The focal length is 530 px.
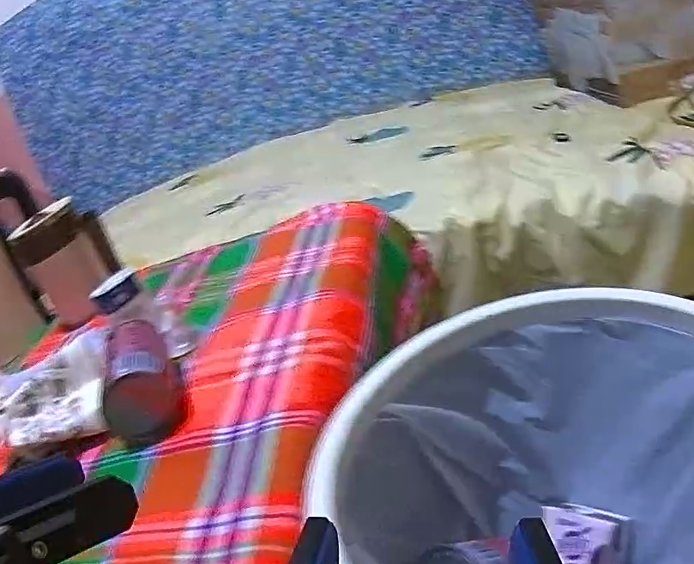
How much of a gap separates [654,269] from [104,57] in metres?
1.603

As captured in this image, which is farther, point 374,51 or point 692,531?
point 374,51

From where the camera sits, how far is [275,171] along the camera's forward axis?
1.296 metres

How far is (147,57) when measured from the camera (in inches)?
57.55

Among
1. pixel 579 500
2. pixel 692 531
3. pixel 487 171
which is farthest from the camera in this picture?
pixel 487 171

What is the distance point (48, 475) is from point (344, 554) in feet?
0.408

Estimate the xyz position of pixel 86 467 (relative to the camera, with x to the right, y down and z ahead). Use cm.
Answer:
(-17.5, 11.0, 30.2)

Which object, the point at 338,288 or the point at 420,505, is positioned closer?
the point at 420,505

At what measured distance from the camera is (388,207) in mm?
779

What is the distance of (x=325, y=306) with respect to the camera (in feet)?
1.251

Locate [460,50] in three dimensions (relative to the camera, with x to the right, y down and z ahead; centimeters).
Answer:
(30.8, -70.9, 145.6)

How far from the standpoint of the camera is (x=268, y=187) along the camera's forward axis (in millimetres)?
1158

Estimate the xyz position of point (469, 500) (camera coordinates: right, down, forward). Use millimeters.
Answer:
(78, 139, 312)

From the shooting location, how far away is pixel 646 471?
10.36 inches

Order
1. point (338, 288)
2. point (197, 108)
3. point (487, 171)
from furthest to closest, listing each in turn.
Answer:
point (197, 108), point (487, 171), point (338, 288)

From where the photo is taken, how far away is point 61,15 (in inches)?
54.26

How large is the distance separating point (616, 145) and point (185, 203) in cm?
100.3

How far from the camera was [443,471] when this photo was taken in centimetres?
29.9

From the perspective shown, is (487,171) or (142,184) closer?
(487,171)

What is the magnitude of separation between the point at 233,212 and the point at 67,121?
929 mm

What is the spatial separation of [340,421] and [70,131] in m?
1.692

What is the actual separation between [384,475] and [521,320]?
4.76 inches

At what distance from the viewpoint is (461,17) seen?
4.629ft
